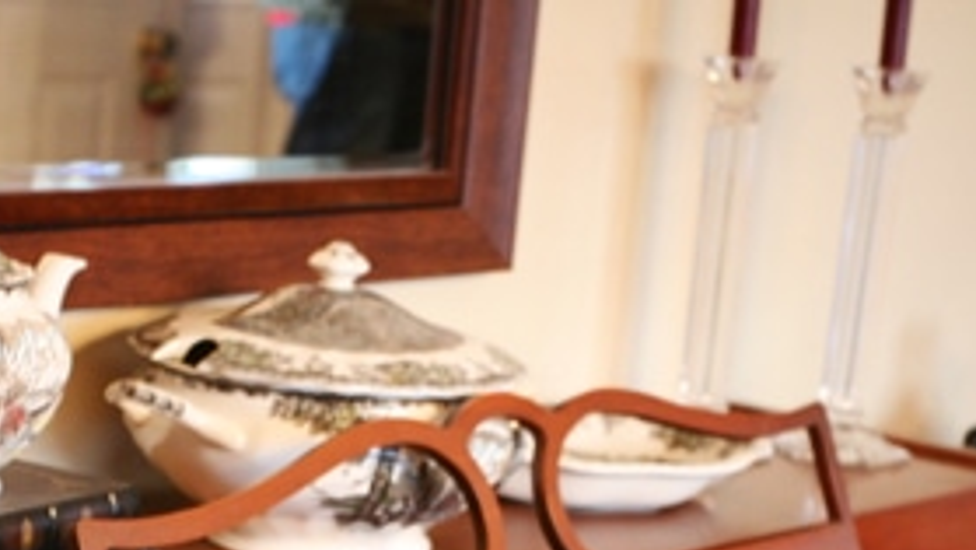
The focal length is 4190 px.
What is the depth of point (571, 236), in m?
3.402
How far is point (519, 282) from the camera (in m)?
3.355
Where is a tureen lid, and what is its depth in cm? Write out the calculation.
Location: (327, 341)
Edges: (138, 331), (522, 369)
Apparent size = √((522 − 138)² + (369 − 331)²) = 386 px
True size ≈ 25.9 cm
Distance from the camera = focal length × true size ÷ apparent size = 4190 × 25.9 ÷ 386 = 281.1 cm
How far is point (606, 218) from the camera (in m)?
3.434
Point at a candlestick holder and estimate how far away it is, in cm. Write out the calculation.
Location: (858, 257)
Edges: (844, 464), (879, 68)
Apparent size = √((879 − 844)² + (464 − 68)²) = 398 px
True size ≈ 32.9 cm
Distance from the camera = focal length × true size ÷ apparent size = 4190 × 32.9 ÷ 398 = 346.4 cm
